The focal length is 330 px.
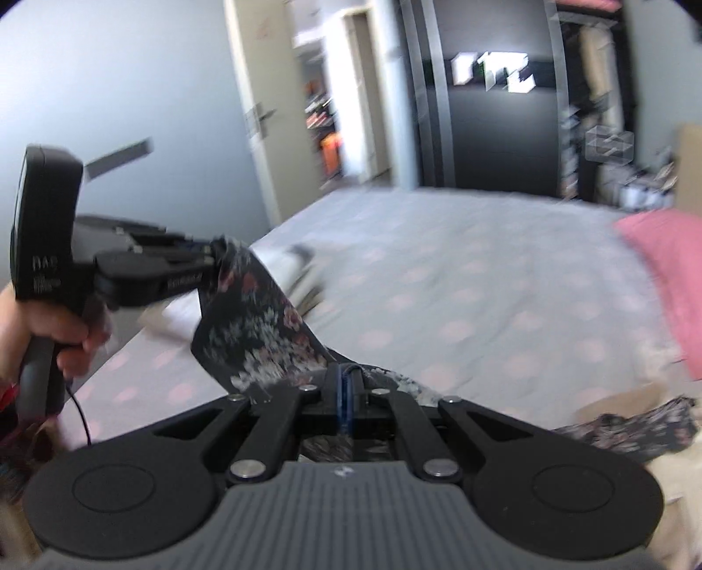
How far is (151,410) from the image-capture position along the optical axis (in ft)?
1.955

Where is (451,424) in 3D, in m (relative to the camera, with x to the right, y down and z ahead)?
(0.027, 0.033, 0.078)

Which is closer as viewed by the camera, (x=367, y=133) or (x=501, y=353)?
(x=501, y=353)

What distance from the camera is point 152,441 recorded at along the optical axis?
0.193 ft

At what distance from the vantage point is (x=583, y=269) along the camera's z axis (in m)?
0.787

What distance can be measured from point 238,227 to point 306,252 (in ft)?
4.795

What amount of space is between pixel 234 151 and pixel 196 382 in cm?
179.7

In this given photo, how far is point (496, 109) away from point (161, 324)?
2.326 m

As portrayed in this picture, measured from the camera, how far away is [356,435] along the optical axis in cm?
8.9

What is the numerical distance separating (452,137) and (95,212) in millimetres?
2354

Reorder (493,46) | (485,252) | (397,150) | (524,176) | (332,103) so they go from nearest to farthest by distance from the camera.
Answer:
(485,252)
(493,46)
(524,176)
(397,150)
(332,103)

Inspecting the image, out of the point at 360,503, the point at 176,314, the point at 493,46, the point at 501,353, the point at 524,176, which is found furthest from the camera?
the point at 524,176

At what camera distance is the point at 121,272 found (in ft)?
0.478

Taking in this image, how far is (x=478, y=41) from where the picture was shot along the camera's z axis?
162.1 centimetres

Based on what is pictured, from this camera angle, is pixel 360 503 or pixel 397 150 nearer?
pixel 360 503

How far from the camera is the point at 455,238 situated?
1055 mm

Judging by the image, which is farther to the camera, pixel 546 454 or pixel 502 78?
pixel 502 78

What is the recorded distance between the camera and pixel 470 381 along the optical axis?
565mm

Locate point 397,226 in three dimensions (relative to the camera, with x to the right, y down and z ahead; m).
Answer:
(0.183, -0.259, 1.200)

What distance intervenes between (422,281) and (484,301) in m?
0.182

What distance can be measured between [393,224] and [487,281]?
0.510 m

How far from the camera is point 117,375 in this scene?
70.9cm

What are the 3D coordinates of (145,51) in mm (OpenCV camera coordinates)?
(-1153, -1398, 1211)
